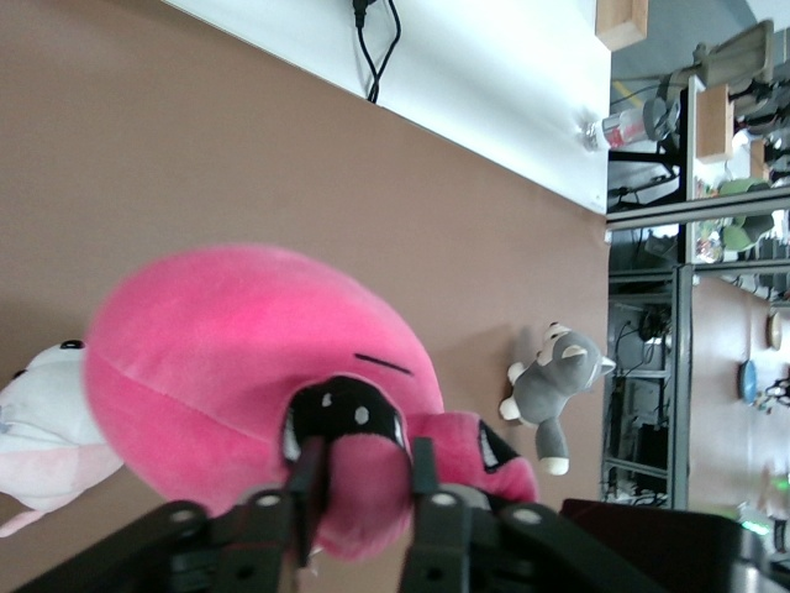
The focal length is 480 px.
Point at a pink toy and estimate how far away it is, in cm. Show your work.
Pixel: (231, 352)
Opposite edges: (92, 329), (533, 477)
Span in pixels = sqrt((533 - 92)^2 + (477 - 329)^2) = 465 px
Physical span ≈ 17.5 cm
Distance from the camera = focal length * physical span / span in pixels = 480 * 17.5 / 465 = 18.1 cm
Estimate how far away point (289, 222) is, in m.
0.624
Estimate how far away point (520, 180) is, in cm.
96.9
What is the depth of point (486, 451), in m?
0.166
